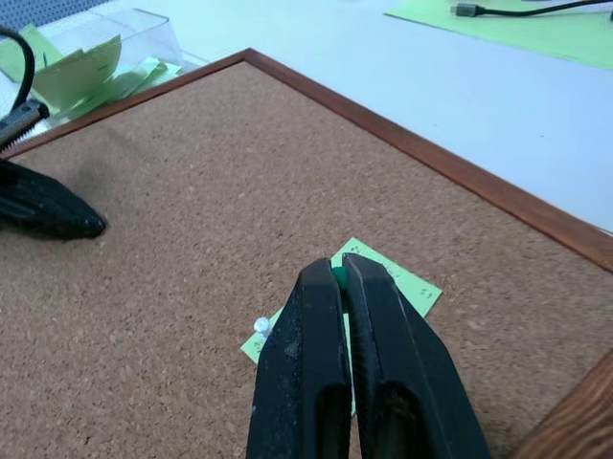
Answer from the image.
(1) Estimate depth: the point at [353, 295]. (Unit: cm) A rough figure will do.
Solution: 8
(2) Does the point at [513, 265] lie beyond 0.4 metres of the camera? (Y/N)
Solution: N
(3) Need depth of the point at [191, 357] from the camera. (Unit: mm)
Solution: 161
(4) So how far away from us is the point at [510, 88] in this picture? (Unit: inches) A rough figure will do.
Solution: 11
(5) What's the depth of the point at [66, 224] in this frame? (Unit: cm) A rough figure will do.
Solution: 21
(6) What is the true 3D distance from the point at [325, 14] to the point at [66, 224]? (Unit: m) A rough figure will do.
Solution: 0.37
